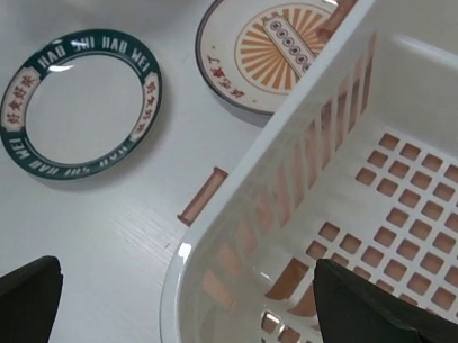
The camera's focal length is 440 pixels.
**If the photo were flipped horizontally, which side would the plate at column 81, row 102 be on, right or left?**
Right

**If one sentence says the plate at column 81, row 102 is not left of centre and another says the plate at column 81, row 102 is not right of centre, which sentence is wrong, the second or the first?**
The first

